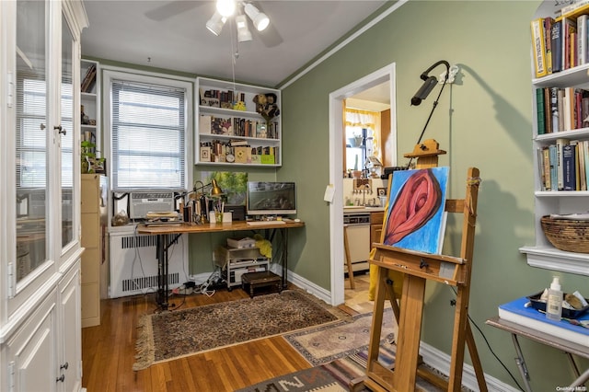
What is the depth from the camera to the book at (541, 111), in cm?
152.1
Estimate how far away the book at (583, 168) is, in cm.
138.8
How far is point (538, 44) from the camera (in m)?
1.480
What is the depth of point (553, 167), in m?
1.484
